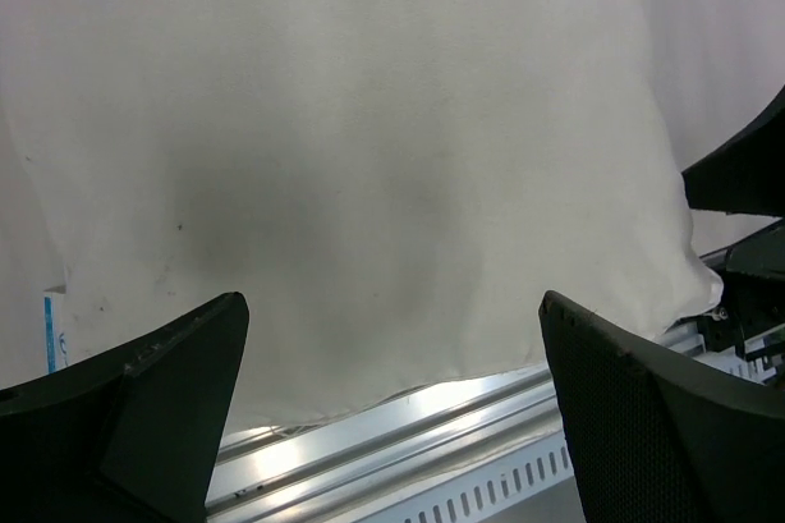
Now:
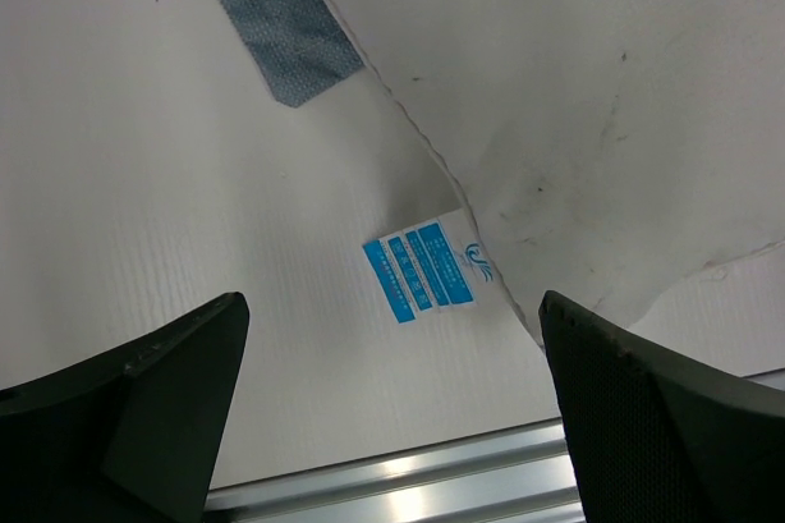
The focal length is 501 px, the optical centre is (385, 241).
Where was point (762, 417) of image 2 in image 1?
on the gripper
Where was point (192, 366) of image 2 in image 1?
on the gripper
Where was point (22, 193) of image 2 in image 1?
out of view
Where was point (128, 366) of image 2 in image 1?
on the gripper
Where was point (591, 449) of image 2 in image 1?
on the gripper
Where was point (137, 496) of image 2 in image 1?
on the gripper
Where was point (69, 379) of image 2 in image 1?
on the gripper
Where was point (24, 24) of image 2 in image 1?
out of view
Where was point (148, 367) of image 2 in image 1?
on the gripper
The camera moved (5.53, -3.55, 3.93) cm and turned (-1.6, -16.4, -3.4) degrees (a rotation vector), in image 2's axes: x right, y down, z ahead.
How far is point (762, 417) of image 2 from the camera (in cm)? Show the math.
In image 1: it moves with the camera, so can't triangulate
Depth by eye ~ 6.1 cm
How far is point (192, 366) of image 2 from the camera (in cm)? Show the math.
In image 1: it moves with the camera, so can't triangulate
Depth by eye ~ 11.3 cm
